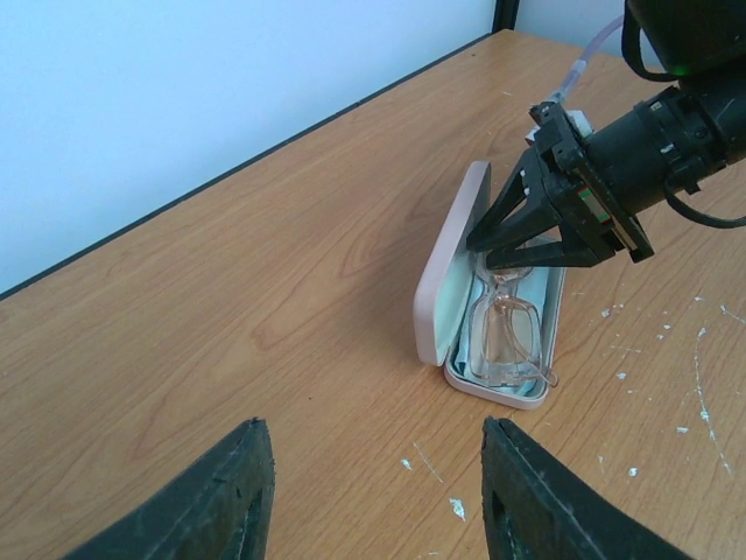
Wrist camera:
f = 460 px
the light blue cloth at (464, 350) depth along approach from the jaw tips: 7.7 in
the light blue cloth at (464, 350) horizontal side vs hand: right
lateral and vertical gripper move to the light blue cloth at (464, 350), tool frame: right by 2.5 in, down by 4.1 in
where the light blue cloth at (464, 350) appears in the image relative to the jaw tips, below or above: above
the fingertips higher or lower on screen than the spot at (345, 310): lower
